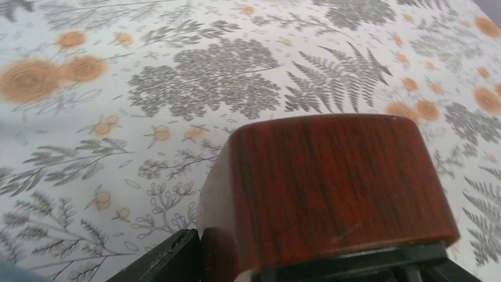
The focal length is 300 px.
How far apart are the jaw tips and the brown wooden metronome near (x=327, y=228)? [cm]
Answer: It measures 4.3 cm.
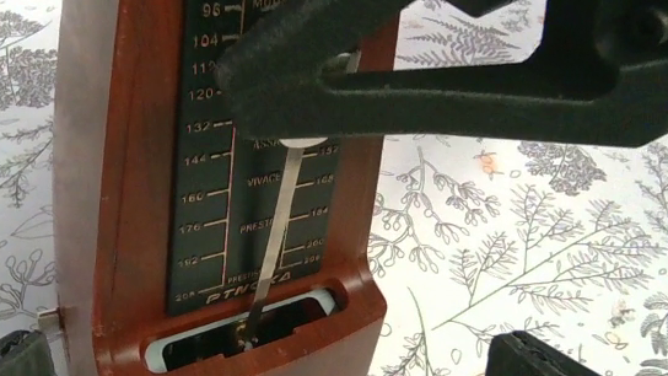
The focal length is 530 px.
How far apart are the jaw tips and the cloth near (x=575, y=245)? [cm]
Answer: It measures 23.9 cm.
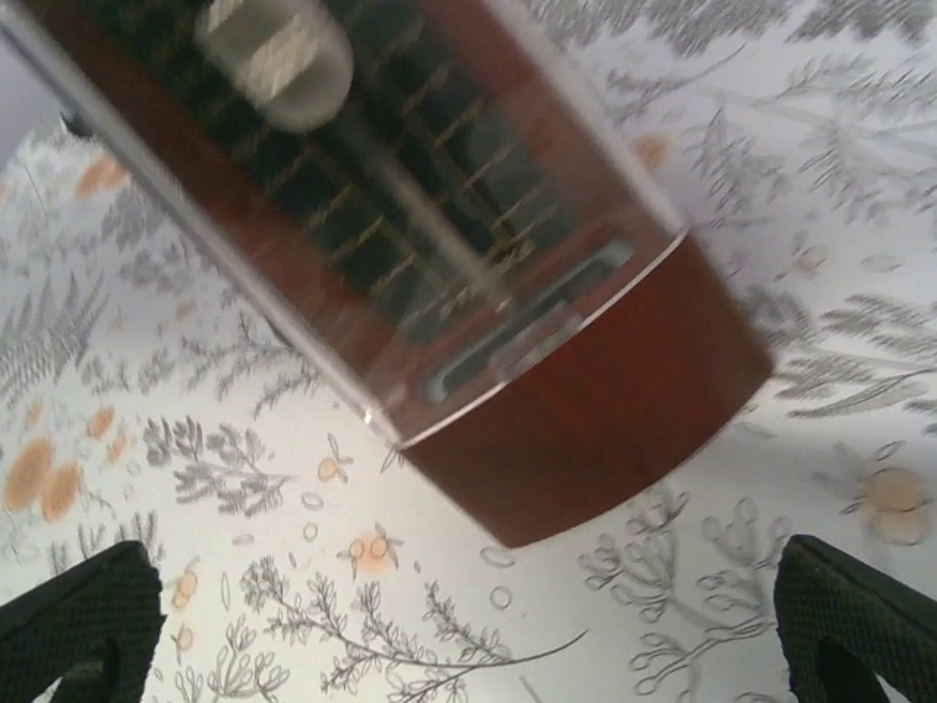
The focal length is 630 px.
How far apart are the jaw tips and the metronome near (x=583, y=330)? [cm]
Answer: It measures 5.8 cm.
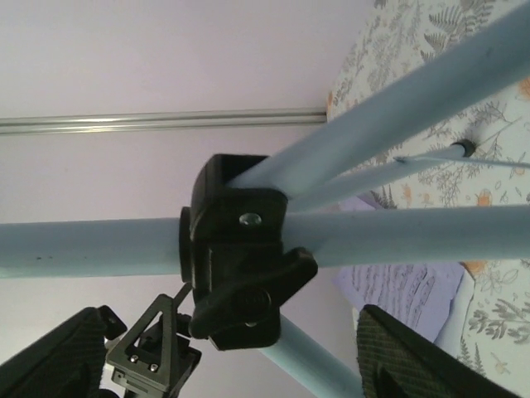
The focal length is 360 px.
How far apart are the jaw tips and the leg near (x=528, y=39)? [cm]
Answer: It measures 8.9 cm.
